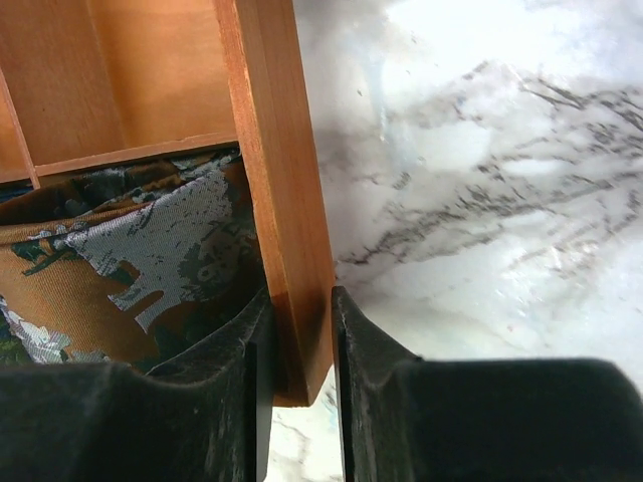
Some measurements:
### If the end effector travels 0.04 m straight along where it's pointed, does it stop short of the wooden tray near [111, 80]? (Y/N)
Y.

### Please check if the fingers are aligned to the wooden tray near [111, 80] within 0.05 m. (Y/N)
N.

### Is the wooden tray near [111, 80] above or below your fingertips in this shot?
Above.

